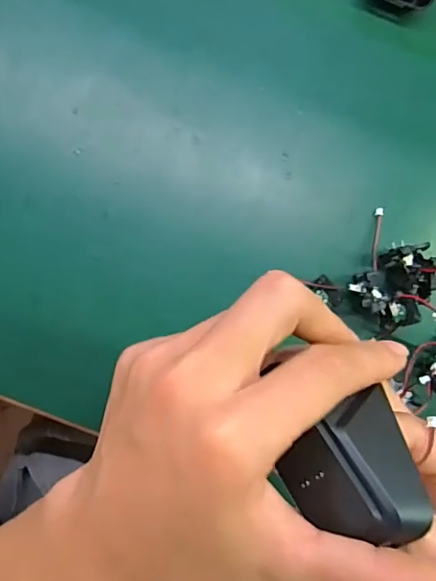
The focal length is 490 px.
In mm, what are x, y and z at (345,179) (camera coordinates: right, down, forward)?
(80, -71, 322)

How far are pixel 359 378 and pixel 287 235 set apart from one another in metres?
0.164

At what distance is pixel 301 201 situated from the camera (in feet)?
1.042

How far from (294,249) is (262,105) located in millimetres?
93

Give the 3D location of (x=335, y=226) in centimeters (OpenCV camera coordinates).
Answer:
(7.4, -4.1, 32.1)

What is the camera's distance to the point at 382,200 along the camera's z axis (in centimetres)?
32.3

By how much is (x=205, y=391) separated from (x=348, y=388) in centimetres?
4.7

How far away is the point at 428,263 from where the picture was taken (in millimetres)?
308

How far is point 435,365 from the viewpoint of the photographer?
1.002ft

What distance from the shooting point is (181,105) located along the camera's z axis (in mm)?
311

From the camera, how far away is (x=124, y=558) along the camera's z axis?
0.555ft

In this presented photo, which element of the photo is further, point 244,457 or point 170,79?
point 170,79

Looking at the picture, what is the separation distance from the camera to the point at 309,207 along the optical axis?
31.8cm

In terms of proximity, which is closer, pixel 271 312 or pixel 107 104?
pixel 271 312

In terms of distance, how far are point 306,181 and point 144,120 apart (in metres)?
0.110

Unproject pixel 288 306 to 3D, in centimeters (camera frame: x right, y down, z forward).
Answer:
(2.3, 0.5, 16.4)

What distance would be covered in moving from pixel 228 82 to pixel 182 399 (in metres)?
0.235

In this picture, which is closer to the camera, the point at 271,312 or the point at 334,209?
the point at 271,312

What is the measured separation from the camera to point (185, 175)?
0.313m

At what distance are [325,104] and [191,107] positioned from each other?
0.086m

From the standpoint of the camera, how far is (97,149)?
30.5 cm
